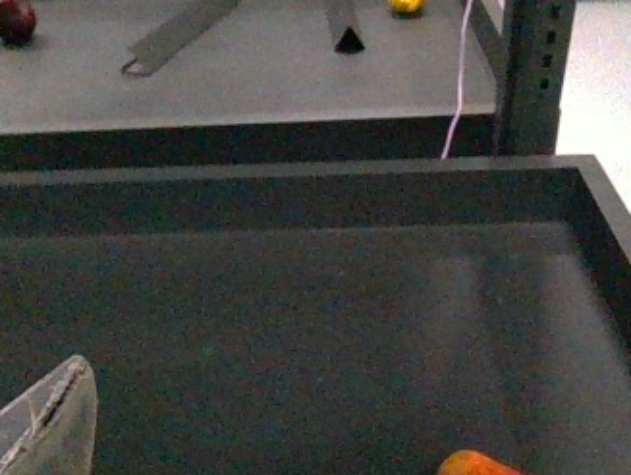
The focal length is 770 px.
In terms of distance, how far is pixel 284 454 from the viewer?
0.588 meters

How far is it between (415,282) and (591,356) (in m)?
0.181

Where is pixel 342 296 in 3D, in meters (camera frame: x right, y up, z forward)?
(0.027, -0.057, 0.748)

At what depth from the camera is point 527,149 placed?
847mm

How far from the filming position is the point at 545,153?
2.794ft

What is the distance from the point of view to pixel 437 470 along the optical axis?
0.542 m

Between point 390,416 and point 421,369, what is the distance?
0.204ft

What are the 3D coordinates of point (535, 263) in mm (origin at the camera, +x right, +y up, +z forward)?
(225, -27, 779)

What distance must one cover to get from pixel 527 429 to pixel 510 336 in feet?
0.369

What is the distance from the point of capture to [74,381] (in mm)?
93

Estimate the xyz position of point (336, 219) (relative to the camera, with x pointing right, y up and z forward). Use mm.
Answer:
(23, 20, 834)

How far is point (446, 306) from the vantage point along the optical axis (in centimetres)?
73.1

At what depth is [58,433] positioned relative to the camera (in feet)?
0.289

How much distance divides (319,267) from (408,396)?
196 mm

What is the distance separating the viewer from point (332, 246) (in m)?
0.817

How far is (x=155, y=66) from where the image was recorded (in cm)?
120.2
